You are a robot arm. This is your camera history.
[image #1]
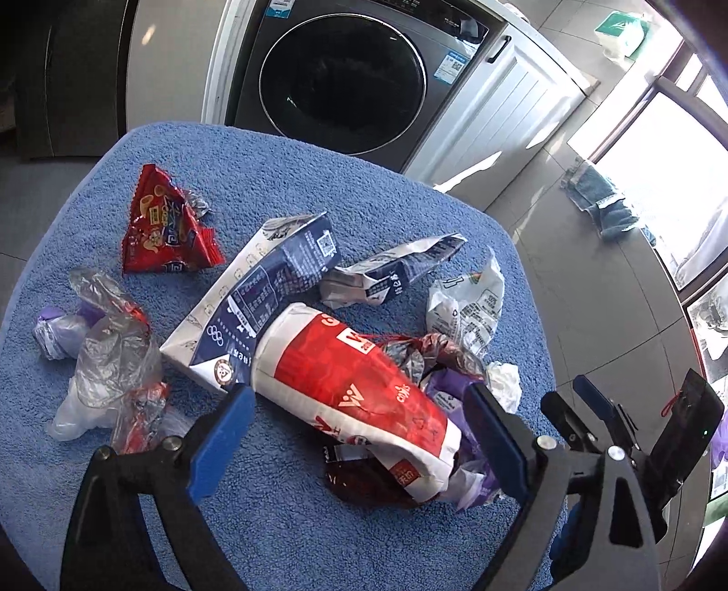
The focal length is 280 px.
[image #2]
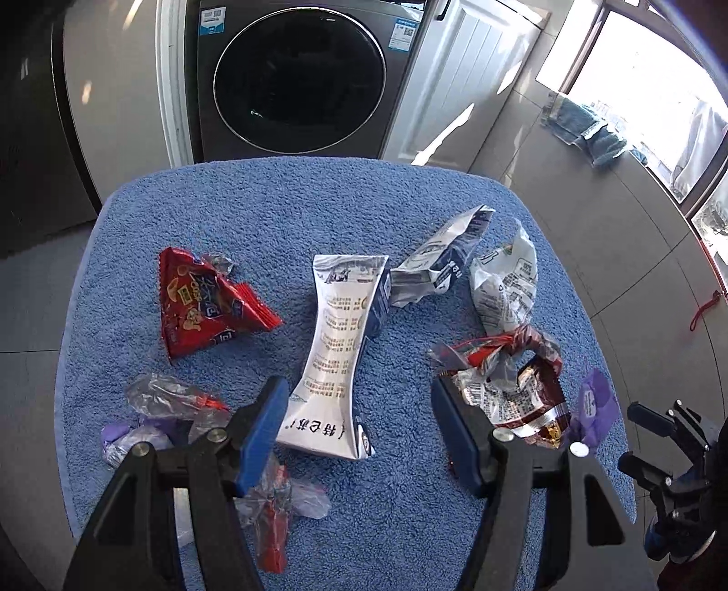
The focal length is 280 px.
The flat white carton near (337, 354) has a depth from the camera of 15.5 cm.
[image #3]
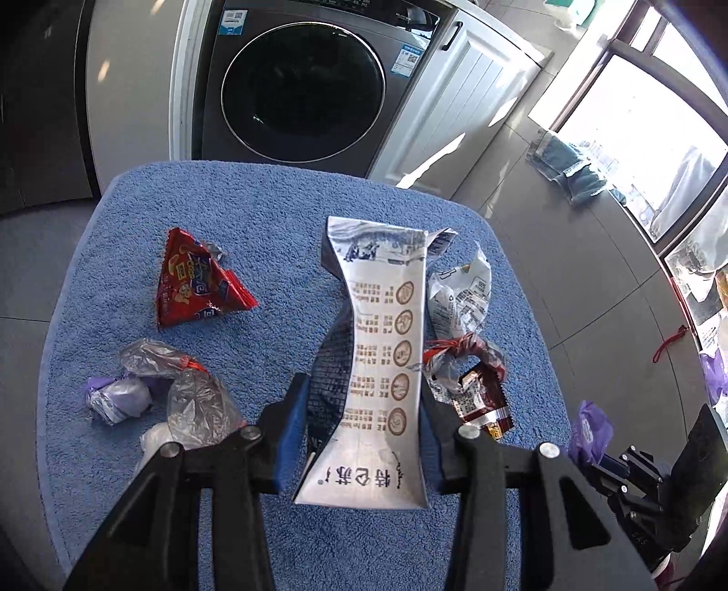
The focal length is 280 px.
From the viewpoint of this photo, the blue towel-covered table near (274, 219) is 28.2 cm away.
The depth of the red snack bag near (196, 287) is 18.8 cm.
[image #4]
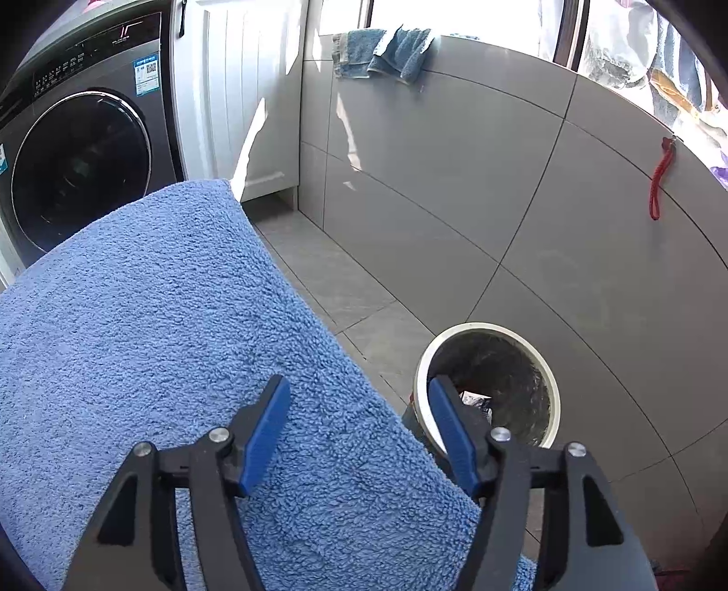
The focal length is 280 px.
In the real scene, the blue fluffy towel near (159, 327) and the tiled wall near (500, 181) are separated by 50.7 cm, point to point.
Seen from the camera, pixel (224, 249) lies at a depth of 17.5 cm.
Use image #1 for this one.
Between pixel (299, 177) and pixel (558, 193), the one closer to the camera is pixel (299, 177).
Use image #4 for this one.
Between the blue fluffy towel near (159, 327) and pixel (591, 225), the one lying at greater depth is pixel (591, 225).
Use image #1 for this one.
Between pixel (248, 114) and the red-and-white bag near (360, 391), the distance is 90.5 cm.
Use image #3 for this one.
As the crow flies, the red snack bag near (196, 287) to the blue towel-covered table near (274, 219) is 12.8 cm.
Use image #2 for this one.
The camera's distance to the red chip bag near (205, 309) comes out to 16.4 cm.
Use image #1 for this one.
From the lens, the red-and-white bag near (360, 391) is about 13.8 cm away.
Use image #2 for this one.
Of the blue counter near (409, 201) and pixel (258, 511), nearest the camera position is pixel (258, 511).
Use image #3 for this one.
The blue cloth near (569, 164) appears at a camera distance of 58.4 cm.
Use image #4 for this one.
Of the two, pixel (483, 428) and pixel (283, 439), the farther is pixel (283, 439).
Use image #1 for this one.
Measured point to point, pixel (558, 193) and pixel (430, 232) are 75.9 cm apart.
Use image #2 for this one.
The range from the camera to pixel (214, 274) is 14.7 cm.
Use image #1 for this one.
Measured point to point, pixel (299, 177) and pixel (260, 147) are 7.2 cm apart.
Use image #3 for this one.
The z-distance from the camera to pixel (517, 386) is 28.0 cm.
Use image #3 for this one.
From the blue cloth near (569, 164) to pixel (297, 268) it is 85.9 cm.
